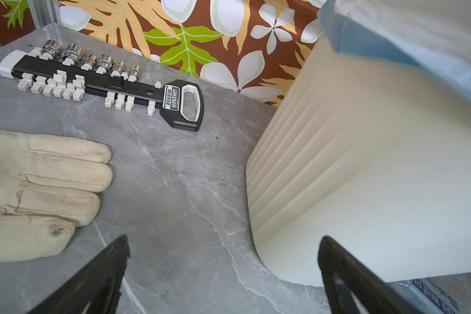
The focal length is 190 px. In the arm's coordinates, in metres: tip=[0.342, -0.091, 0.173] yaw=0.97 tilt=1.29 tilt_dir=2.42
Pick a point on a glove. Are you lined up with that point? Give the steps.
Glove: pixel (25, 182)
Spot straight below the gripper: (164, 305)
Gap right in the picture: about -0.170 m
Gap up in the picture: about 0.090 m
Picture right, in the arm's axes = (cos(yaw), sin(yaw)) = (cos(0.97), sin(0.97)) = (0.565, 0.825)
Picture up, in the arm's axes = (-sin(yaw), cos(yaw)) = (-0.825, 0.565)
Move = gap right * picture right + gap up * picture up = -0.170 * (0.565, 0.825) + 0.090 * (-0.825, 0.565) = (-0.170, -0.089) m
New position = tip + move = (0.342, -0.091) + (-0.170, -0.089) = (0.172, -0.180) m
Distance to move = sqrt((-0.170)^2 + (-0.089)^2) = 0.192 m
Lined up (within 0.02 m)? 0.192 >= 0.02, so no
